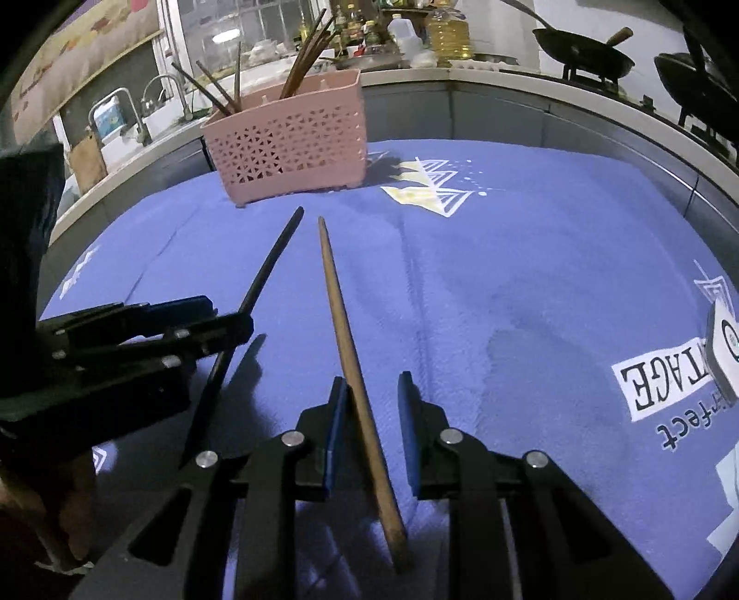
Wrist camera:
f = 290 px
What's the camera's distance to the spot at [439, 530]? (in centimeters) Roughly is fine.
Approximately 8 centimeters.

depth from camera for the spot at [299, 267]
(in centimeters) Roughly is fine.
18 centimeters from the camera.

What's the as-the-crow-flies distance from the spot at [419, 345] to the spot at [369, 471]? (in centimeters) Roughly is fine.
About 6 centimeters, straight-line.

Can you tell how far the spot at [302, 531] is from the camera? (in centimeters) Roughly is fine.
Somewhere near 9 centimeters.

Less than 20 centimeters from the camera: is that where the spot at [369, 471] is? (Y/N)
Y

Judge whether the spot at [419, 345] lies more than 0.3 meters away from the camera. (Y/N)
N

